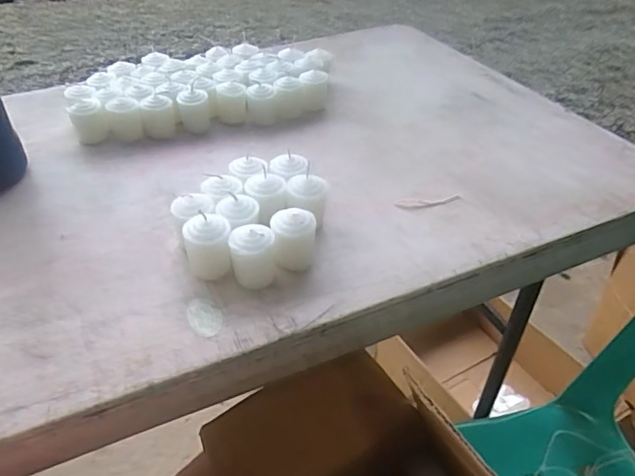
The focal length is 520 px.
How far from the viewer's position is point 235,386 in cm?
39.7

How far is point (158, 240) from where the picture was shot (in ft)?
1.561

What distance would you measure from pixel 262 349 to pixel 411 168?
293mm

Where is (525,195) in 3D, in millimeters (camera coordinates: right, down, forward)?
(213, -44, 541)

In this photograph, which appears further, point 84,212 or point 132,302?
point 84,212

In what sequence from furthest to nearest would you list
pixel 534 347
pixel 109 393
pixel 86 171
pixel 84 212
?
pixel 534 347, pixel 86 171, pixel 84 212, pixel 109 393

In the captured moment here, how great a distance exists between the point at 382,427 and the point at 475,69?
1.804 feet

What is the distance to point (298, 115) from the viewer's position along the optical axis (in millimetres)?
666

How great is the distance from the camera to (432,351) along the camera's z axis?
1.272 metres

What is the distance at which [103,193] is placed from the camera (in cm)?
53.7

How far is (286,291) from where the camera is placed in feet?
1.417

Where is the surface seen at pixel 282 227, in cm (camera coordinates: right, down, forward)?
(-2.9, -0.8, 42.2)

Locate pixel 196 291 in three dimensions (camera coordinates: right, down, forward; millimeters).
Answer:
(-102, 45, 429)

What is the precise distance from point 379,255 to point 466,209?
11.4cm

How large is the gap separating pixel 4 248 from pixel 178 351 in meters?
0.214

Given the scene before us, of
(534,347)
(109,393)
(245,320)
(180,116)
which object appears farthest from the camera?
(534,347)

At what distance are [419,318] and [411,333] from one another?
866 millimetres

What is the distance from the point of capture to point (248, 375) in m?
0.395

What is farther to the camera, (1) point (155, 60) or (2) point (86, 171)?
(1) point (155, 60)

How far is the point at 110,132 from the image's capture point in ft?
2.032

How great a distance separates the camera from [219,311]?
1.361ft

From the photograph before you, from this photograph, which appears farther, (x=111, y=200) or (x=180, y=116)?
(x=180, y=116)

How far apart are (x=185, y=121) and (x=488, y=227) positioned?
378 millimetres
